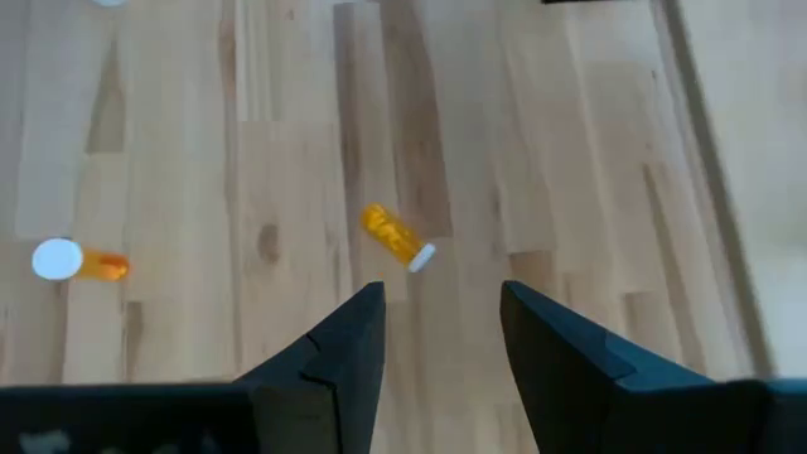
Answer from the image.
Forward distance along the tool axis, fingertips to the orange medicine bottle at pixel (412, 251) (cm)?
roughly 21.1cm
Right or left: which way to slide the gripper toward the white cap at pixel (57, 259)?
left
Compute the lateral displacement of the orange medicine bottle at pixel (412, 251) from the center of the fingertips. In cm, please.
left 0.9cm
